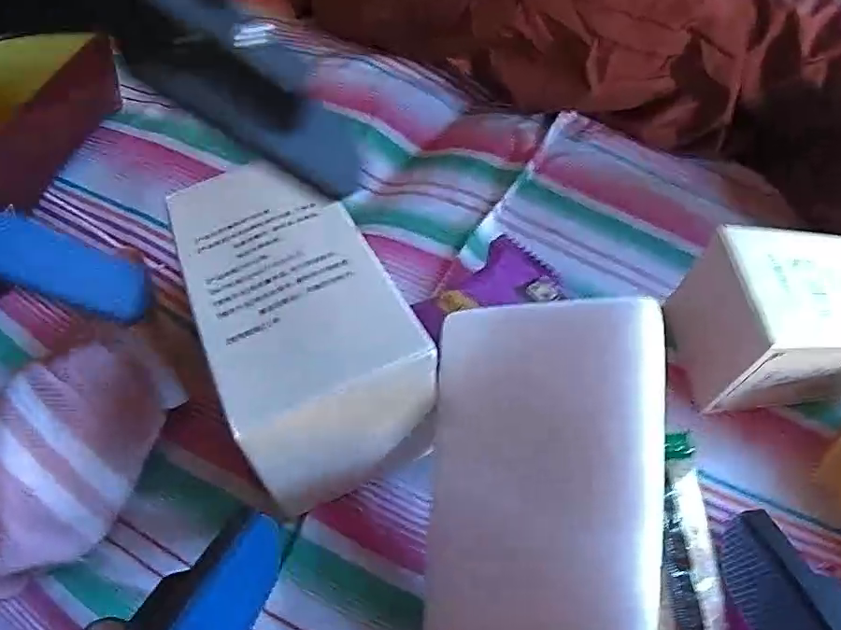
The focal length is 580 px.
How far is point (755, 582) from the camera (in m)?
0.092
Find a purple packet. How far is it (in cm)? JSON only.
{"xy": [510, 274], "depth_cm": 18.8}
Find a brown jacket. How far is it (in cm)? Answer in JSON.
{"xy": [691, 47], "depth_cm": 23.5}
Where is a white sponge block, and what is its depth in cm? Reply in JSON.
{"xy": [547, 514], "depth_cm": 13.0}
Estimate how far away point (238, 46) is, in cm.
7.5
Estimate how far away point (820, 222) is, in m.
0.265
